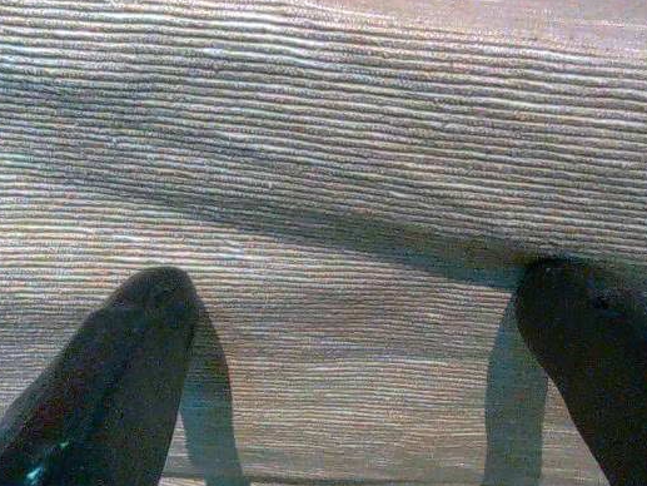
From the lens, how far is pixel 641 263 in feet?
0.294

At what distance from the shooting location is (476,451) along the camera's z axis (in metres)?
0.122

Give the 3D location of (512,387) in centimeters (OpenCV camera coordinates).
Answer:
(4.2, 3.2, 11.2)

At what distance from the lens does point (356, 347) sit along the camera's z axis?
10.8cm

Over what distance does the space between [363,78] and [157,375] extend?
0.184 feet

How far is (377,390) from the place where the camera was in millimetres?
114

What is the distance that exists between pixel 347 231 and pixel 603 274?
46mm

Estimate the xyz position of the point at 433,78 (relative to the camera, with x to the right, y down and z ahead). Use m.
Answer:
(0.017, -0.026, 0.078)

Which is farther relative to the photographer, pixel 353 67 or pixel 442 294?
pixel 442 294

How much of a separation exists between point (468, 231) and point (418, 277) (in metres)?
0.014

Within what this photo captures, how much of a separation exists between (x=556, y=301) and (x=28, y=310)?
0.105m

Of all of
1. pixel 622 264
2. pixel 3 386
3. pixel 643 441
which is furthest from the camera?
pixel 3 386

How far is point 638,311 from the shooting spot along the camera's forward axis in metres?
0.074

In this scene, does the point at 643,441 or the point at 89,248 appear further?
the point at 89,248

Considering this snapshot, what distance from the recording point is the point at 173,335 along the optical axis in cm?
8.3

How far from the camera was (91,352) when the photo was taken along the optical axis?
0.067 meters

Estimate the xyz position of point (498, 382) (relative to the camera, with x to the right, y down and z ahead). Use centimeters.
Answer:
(3.9, 3.1, 11.1)

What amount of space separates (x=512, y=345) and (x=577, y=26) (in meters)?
0.063

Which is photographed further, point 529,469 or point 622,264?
point 529,469

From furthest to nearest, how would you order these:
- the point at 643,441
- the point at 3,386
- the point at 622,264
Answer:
the point at 3,386
the point at 622,264
the point at 643,441

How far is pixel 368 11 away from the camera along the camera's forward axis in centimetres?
7.9

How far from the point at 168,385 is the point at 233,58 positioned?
5.4 centimetres

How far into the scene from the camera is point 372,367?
0.111 meters
